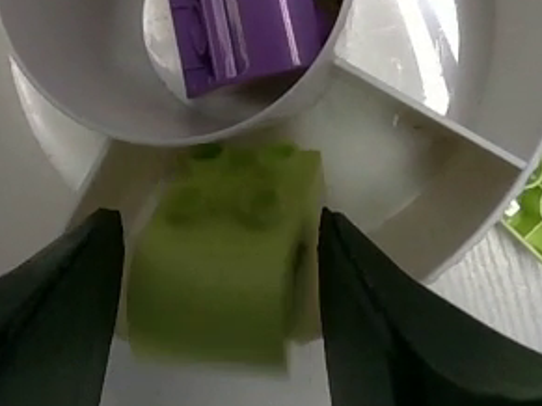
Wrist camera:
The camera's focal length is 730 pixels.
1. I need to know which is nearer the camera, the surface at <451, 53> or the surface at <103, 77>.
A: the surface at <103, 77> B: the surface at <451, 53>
A: the surface at <103, 77>
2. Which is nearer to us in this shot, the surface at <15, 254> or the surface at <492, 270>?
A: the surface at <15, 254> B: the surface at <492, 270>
A: the surface at <15, 254>
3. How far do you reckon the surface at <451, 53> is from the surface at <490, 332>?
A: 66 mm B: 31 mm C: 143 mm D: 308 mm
C: 143 mm
